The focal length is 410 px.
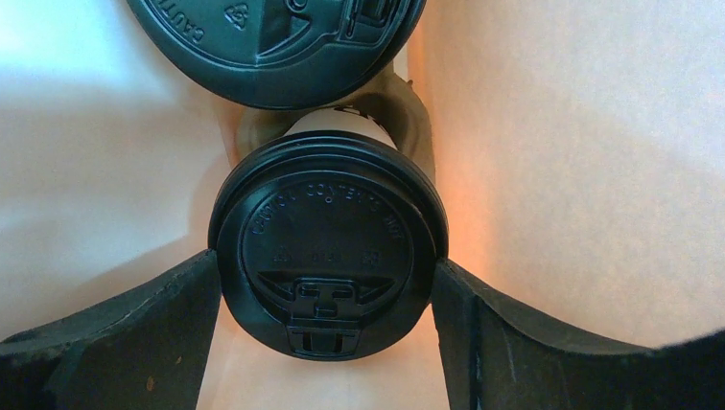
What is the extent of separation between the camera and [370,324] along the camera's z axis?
0.478ft

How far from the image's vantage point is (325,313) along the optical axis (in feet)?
0.473

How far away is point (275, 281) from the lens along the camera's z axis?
13.9 centimetres

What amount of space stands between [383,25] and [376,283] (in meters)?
0.082

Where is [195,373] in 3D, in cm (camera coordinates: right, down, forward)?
(-5.0, 5.0, 11.9)

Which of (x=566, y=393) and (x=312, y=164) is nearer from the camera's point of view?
(x=566, y=393)

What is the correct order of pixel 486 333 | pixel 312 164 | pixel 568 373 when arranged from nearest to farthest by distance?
pixel 568 373
pixel 486 333
pixel 312 164

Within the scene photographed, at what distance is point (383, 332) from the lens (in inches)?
5.81

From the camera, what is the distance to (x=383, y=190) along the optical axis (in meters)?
0.126

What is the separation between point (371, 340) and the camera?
0.149m

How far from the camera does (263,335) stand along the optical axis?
149mm

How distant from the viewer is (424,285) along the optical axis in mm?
140

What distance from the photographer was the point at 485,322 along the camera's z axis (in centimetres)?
9.1

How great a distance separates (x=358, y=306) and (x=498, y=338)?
0.067m

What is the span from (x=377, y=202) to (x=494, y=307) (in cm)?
4.9

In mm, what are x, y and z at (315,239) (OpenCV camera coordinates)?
(-15, 11, 133)

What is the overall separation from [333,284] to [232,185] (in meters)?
0.047

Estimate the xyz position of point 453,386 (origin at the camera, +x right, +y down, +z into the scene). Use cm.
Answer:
(2.6, 5.1, 11.6)

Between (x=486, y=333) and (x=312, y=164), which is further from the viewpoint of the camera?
(x=312, y=164)

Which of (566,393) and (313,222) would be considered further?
(313,222)

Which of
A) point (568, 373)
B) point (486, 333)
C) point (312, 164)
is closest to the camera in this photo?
point (568, 373)

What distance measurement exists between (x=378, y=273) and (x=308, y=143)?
4.9cm
